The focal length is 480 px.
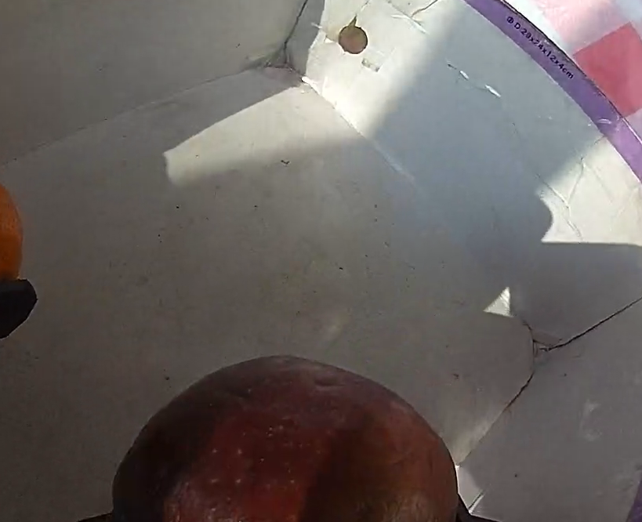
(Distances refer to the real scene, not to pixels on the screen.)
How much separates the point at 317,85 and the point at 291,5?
5.4 cm

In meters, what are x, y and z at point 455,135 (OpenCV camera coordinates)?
(0.070, -0.068, 0.242)

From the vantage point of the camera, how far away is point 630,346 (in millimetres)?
164

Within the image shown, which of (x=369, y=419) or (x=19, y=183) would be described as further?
(x=19, y=183)

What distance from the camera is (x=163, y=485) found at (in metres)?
0.066

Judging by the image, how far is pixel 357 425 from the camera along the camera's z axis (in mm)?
70

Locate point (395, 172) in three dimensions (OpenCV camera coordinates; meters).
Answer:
(0.042, -0.051, 0.273)

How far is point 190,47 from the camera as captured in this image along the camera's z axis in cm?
23.1

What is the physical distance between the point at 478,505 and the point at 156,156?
20.9 centimetres

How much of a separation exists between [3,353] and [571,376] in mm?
235

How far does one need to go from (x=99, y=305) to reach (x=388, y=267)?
134 millimetres

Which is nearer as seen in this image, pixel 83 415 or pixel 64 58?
pixel 83 415

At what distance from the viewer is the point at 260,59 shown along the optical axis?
0.906ft

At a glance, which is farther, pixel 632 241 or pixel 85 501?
pixel 632 241

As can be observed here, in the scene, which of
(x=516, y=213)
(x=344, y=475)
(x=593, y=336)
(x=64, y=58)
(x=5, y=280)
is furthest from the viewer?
(x=516, y=213)

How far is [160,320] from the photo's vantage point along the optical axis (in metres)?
0.181

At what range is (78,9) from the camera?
0.165 meters

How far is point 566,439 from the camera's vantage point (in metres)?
0.148

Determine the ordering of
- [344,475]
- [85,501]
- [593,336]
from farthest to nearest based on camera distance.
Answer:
[593,336] > [85,501] > [344,475]

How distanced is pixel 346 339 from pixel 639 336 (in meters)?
0.126

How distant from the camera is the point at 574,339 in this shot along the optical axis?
0.222 metres

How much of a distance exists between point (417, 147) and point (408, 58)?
5.0 centimetres

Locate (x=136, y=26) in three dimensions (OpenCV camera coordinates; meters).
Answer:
(-0.082, -0.113, 0.195)
